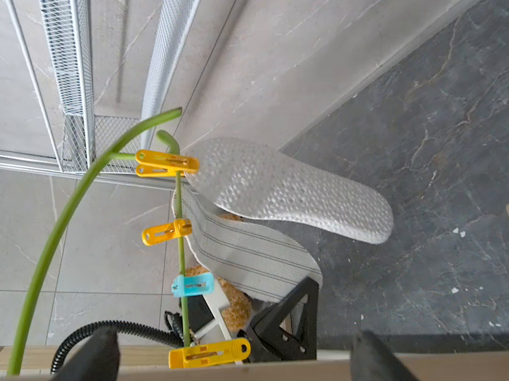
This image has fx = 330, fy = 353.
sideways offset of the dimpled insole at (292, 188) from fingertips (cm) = 5.1 right
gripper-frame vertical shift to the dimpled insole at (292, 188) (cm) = 8.0 down
